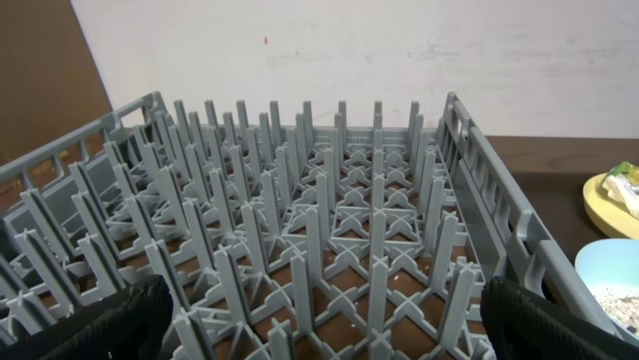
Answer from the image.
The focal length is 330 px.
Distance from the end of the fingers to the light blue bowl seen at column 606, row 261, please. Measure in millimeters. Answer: 316 mm
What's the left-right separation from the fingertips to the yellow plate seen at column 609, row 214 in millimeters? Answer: right by 329 mm
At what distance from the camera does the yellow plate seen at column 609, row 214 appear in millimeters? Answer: 367 mm
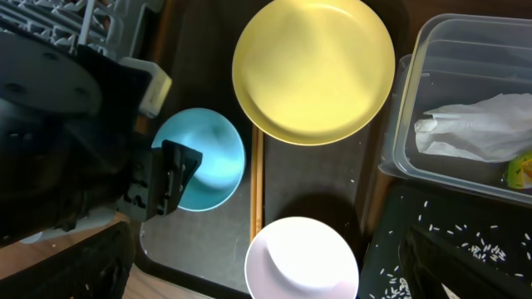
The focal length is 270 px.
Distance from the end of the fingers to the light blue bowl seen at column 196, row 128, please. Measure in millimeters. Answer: 275 mm
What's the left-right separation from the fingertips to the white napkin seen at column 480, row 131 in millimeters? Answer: right by 220 mm
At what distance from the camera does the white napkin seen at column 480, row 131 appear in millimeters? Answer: 271 mm
